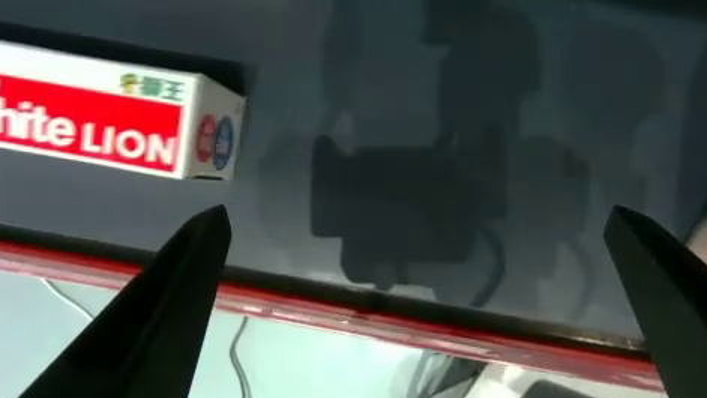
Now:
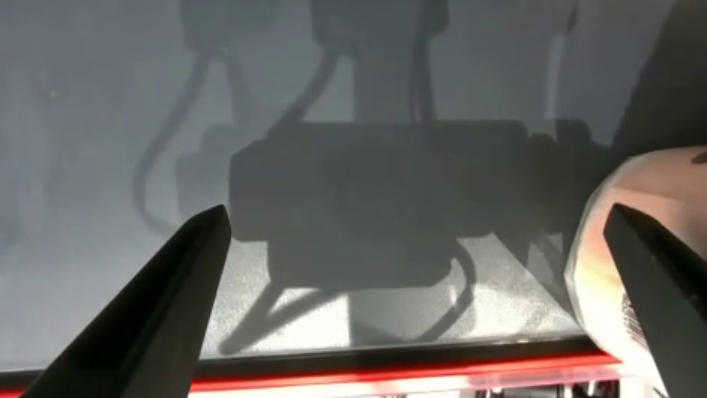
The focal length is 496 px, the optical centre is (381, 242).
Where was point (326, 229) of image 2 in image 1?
[525, 212]
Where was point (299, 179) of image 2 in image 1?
[514, 166]
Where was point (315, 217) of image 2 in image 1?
[519, 200]
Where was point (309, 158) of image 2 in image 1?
[527, 151]
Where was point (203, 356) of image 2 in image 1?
[394, 293]
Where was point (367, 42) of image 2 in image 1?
[598, 70]
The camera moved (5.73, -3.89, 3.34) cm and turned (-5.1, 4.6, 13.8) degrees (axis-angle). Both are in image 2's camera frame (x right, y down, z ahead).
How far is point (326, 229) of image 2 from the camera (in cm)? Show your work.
Same point in image 1: (525, 212)
Lens distortion: small
Without the rotation = (525, 212) rotated by (5.1, -4.6, -13.8) degrees = (468, 140)
Disparity in x = 468 - 326 = 142 px
Pixels from centre = 468 - 381 = 87 px
Depth = (focal length * move right - pixels from centre * move ahead) / disparity = (496 * 5.73 - 87 * 3.34) / 142 = (2842.08 - 290.58) / 142 = 2551.5 / 142 = 18.0 cm
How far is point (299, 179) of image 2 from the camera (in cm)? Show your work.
Same point in image 1: (514, 166)
Lens distortion: small
Without the rotation = (514, 166) rotated by (5.1, -4.6, -13.8) degrees = (448, 97)
Disparity in x = 448 - 299 = 149 px
Pixels from centre = 448 - 381 = 67 px
Depth = (focal length * move right - pixels from centre * move ahead) / disparity = (496 * 5.73 - 67 * 3.34) / 149 = (2842.08 - 223.78) / 149 = 2618.3 / 149 = 17.6 cm
